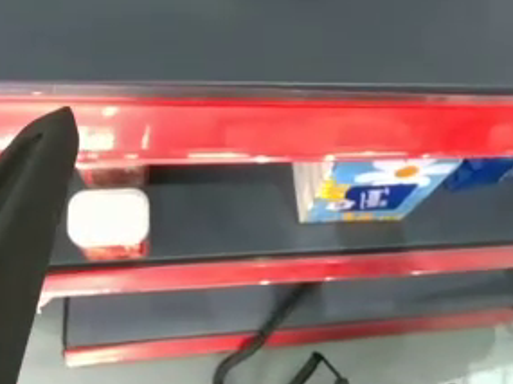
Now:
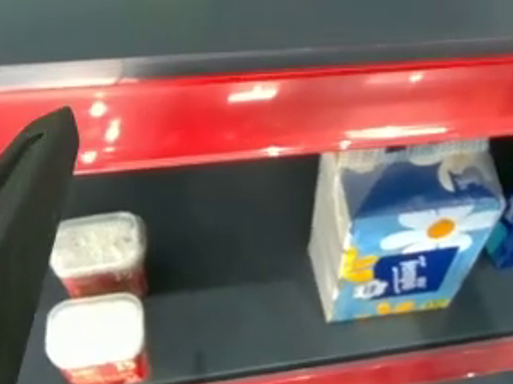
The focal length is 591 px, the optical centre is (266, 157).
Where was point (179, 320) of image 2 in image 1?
[178, 208]
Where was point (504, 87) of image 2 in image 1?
[474, 127]
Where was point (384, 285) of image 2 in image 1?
[352, 203]
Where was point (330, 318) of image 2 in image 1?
[303, 219]
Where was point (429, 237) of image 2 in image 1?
[395, 176]
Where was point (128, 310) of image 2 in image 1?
[136, 203]
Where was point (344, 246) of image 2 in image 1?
[324, 177]
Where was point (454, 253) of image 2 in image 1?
[414, 187]
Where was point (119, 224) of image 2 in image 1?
hidden
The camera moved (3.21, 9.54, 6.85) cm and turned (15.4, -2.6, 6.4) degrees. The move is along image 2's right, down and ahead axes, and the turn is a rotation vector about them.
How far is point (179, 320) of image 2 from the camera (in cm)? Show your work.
Match in image 1: (178, 208)
Lens distortion: small
Corrected for the turn = (178, 208) rotated by (-15.4, 2.6, -6.4) degrees = (216, 384)
Disparity in y = 384 - 320 = 64 px
Pixels from centre = 384 - 157 = 227 px
Depth = (focal length * move down - pixels from centre * move ahead) / disparity = (591 * 9.54 - 227 * 6.85) / 64 = (5638.14 - 1554.95) / 64 = 4083.19 / 64 = 63.8 cm
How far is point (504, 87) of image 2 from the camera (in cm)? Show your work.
Match in image 1: (474, 127)
Lens distortion: small
Corrected for the turn = (474, 127) rotated by (-15.4, 2.6, -6.4) degrees = (513, 263)
Disparity in y = 263 - 87 = 176 px
Pixels from centre = 263 - 157 = 106 px
Depth = (focal length * move down - pixels from centre * move ahead) / disparity = (591 * 9.54 - 106 * 6.85) / 176 = (5638.14 - 726.1) / 176 = 4912.04 / 176 = 27.9 cm
